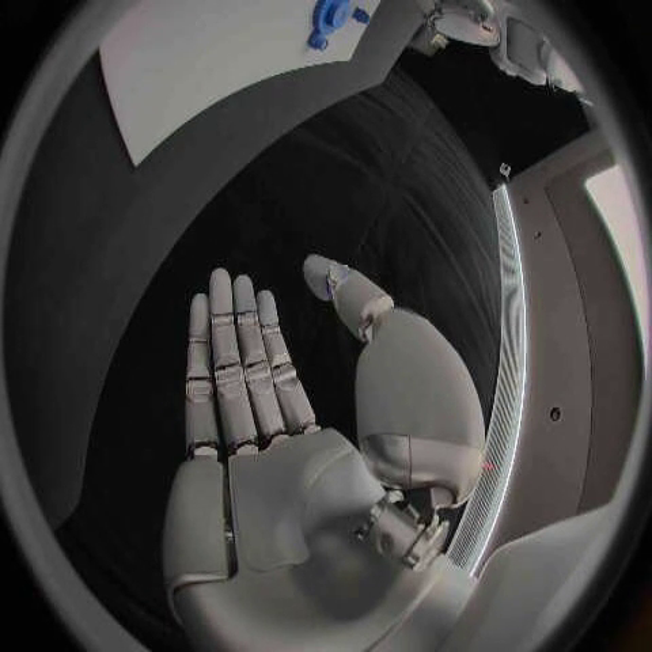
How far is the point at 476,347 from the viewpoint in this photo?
0.776 m

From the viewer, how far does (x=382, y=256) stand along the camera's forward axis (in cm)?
64.5

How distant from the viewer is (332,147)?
0.642m

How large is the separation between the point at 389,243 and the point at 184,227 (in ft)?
2.214

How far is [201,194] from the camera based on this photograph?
188mm

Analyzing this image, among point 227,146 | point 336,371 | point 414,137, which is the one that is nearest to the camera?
point 227,146

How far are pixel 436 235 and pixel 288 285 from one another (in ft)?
2.592

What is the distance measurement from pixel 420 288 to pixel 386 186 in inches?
15.93

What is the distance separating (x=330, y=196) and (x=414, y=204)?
477 millimetres

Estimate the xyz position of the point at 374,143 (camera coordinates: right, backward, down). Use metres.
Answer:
(0.278, -0.747, -0.762)

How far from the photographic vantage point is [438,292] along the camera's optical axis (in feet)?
2.358

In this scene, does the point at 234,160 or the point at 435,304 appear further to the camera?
the point at 435,304

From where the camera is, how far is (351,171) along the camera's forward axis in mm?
653

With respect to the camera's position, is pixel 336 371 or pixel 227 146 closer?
pixel 227 146

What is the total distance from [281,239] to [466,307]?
0.944m

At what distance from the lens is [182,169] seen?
0.436 feet

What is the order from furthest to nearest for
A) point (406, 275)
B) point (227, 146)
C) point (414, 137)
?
point (414, 137), point (406, 275), point (227, 146)

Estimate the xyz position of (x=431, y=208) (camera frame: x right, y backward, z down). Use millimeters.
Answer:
(603, -811, -512)

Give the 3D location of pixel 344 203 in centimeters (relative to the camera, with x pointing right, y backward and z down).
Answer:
(8.7, -61.6, -36.4)

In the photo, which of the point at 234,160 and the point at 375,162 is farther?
the point at 375,162

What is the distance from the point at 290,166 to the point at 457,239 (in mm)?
967

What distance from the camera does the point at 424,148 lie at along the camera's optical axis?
94.8cm

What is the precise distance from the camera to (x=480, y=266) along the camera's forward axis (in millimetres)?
927
